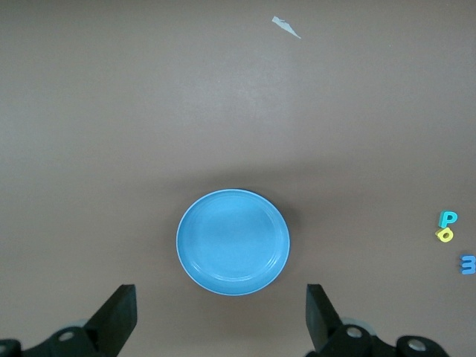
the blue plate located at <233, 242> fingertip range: 356 millimeters
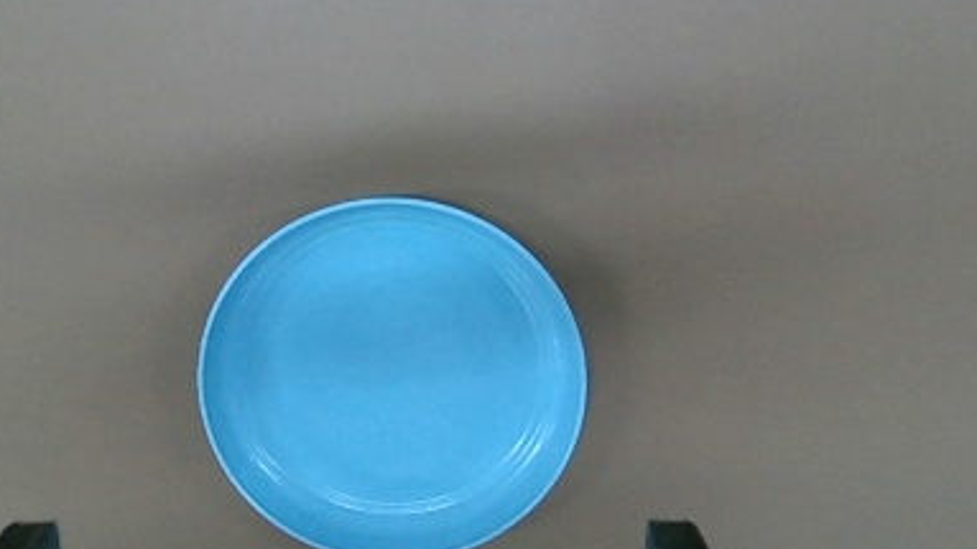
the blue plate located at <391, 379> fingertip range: 358 millimeters
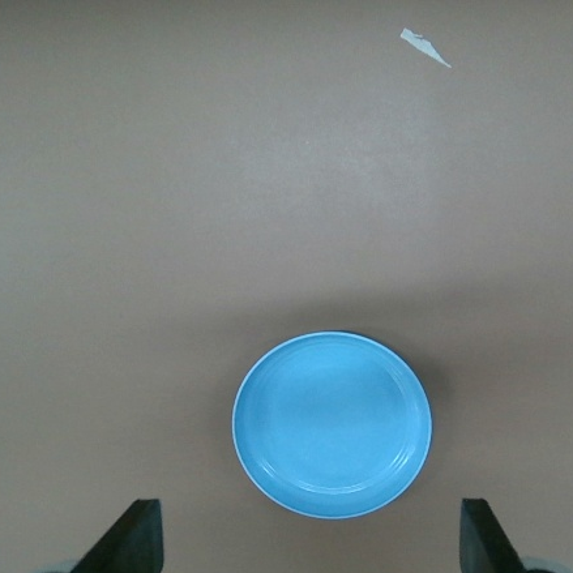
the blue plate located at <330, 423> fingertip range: 356 millimeters
